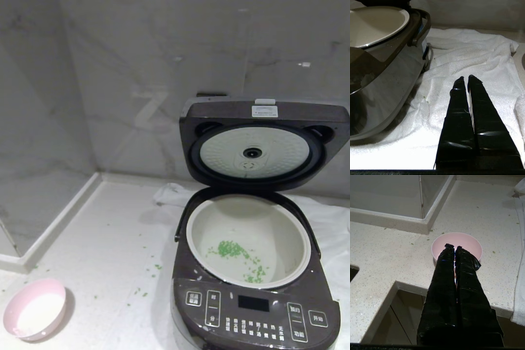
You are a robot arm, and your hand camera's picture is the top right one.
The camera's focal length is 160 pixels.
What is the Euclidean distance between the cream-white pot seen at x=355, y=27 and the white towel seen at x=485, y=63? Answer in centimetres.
Just about 39.5 cm.
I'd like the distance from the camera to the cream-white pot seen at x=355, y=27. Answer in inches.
18.7 in or so.
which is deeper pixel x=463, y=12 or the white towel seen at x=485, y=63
I'd go with pixel x=463, y=12.
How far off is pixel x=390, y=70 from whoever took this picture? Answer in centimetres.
It's about 29.6 cm away.
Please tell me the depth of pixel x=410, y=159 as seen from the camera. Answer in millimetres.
The camera is 317 mm from pixel x=410, y=159.
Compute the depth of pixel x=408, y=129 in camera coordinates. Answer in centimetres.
36.7 cm, roughly.
